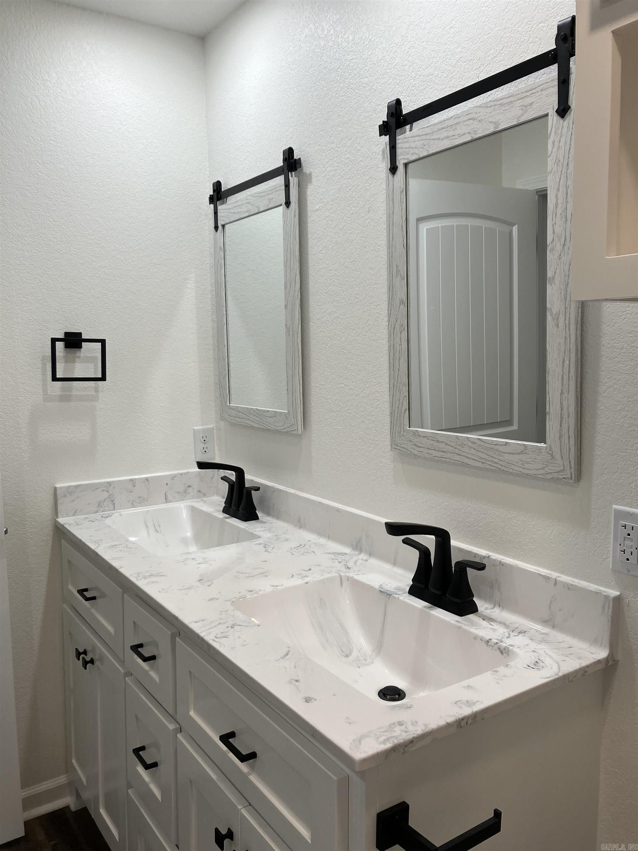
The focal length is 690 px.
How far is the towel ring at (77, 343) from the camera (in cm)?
209.6
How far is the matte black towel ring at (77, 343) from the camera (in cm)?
209.6
